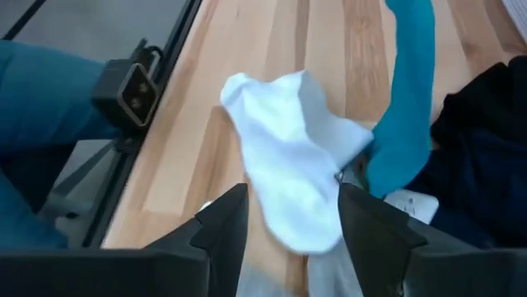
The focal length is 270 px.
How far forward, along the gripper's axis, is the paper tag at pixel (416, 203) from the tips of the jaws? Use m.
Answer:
Approximately 0.058 meters
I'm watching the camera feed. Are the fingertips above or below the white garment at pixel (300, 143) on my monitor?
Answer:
Below
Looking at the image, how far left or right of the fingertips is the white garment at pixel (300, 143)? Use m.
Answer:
Right 0.012 meters
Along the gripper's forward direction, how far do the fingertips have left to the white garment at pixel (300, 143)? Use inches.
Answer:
Approximately 3.0 inches
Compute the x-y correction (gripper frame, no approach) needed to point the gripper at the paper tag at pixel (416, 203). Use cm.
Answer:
Right 8.9 centimeters; down 4.0 centimeters
